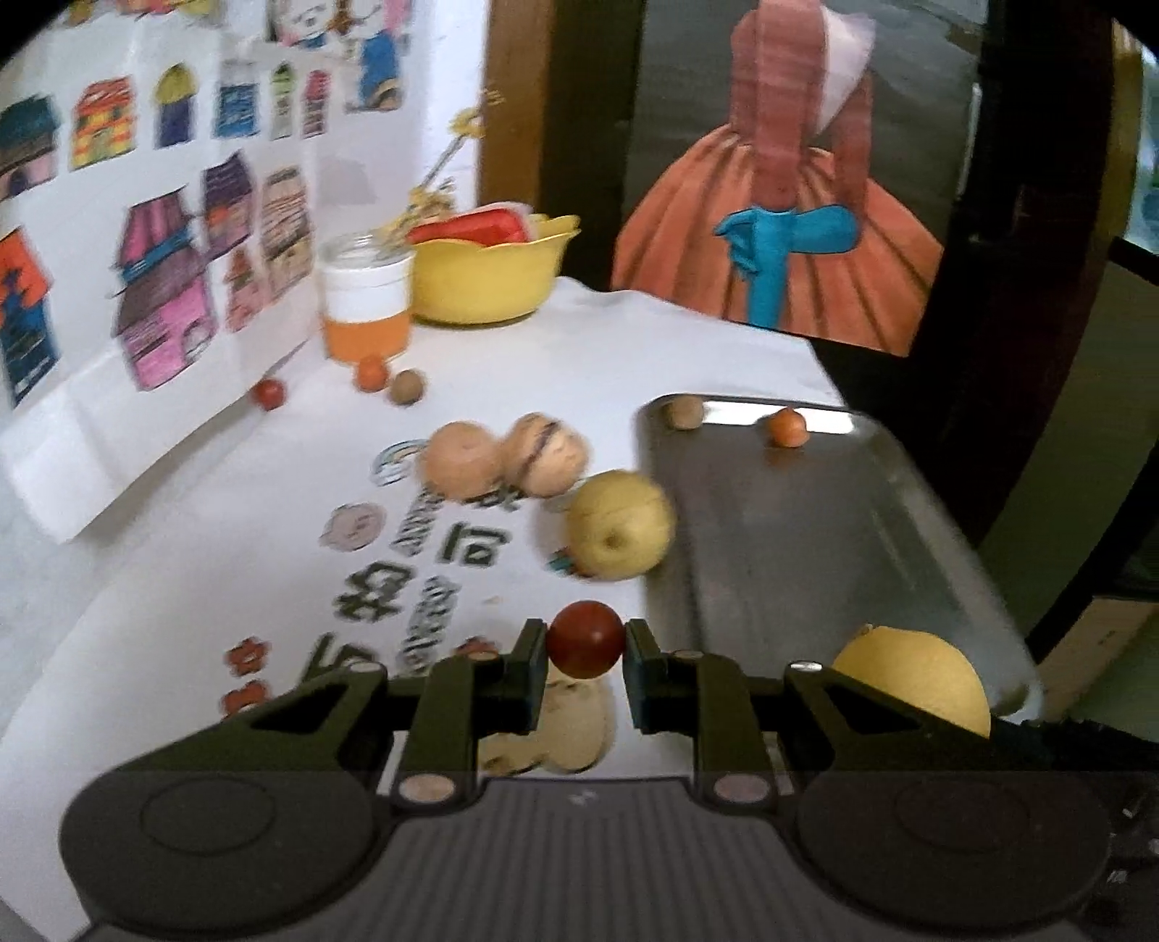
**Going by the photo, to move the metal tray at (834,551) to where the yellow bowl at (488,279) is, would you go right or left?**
left

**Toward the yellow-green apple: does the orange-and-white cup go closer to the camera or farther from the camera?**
closer

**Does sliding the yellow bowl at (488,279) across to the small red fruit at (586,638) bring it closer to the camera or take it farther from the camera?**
closer

